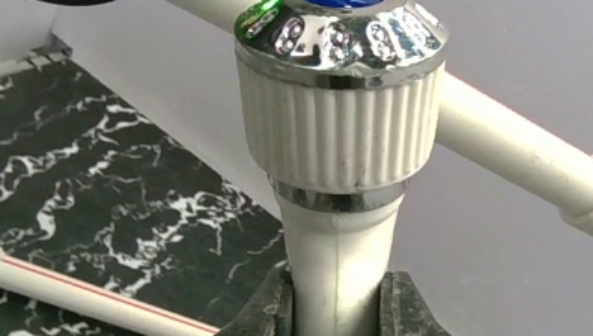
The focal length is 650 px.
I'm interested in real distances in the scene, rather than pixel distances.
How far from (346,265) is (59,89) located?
72.8 cm

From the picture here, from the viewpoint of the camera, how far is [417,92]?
107mm

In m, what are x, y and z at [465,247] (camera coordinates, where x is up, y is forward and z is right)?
(-0.093, 0.743, 0.199)

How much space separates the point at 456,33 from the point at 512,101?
0.091m

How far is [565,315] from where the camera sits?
72.5 centimetres

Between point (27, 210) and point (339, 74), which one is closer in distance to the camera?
point (339, 74)

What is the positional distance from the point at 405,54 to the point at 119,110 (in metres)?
0.746

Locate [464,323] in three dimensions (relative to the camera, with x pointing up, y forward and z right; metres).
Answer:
(-0.191, 0.778, 0.208)

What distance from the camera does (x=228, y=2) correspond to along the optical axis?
0.215 meters

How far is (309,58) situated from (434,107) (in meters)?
0.025

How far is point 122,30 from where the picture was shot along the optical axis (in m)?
0.827

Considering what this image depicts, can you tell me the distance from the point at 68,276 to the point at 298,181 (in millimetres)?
487

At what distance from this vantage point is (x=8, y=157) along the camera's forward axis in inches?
26.21

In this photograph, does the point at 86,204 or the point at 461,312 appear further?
the point at 461,312

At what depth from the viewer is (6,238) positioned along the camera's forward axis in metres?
0.590

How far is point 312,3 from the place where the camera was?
0.359 ft

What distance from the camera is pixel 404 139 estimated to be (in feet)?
0.361

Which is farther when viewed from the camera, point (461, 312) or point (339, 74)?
point (461, 312)

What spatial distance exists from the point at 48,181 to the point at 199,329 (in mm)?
221

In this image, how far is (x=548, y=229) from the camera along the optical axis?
69.8cm

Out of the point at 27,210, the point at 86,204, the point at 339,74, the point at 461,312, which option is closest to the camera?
the point at 339,74

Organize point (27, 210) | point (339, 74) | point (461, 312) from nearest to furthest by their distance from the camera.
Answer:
point (339, 74)
point (27, 210)
point (461, 312)

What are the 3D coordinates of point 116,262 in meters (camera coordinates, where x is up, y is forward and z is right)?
(-0.089, 0.627, -0.165)
